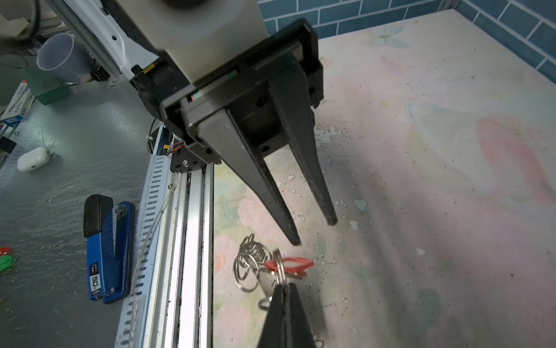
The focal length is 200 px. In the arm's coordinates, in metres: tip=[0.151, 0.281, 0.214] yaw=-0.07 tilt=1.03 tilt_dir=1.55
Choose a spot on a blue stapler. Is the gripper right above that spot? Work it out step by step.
Blue stapler: at (105, 219)
Spot straight below the gripper: (295, 305)
Error right in the image ≈ -0.298 m
Error up in the image ≈ 0.108 m
Image right, in the arm's axes = (cos(yaw), sin(yaw)) = (cos(-0.07), sin(-0.07)) = (0.998, -0.070)
Image up, in the arm's axes = (-sin(yaw), cos(yaw)) = (0.070, 0.998)
Move = error right · image right + error up · image up = -0.298 · (0.998, -0.070) + 0.108 · (0.070, 0.998) = (-0.290, 0.129) m
Goal = tip + move = (0.151, 0.281) + (-0.290, 0.129) = (-0.139, 0.410) m
Length of the move = √((-0.290)² + 0.129²) = 0.317 m
Lined up (within 0.02 m)? 0.317 ≥ 0.02, so no
